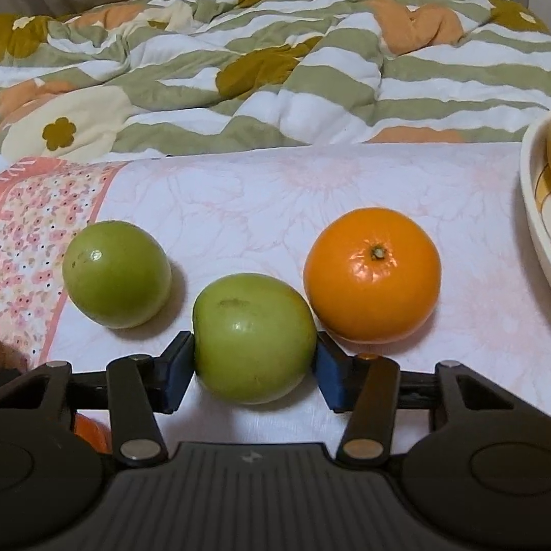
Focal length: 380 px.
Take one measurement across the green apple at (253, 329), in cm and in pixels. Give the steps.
Real size ≈ 4.6 cm
Edge pixels: (248, 273), (261, 403)
Size in pixels = √((261 − 248)² + (403 − 273)²) = 131 px
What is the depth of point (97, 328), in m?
0.20
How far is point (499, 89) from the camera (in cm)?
50.2
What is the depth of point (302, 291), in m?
0.18
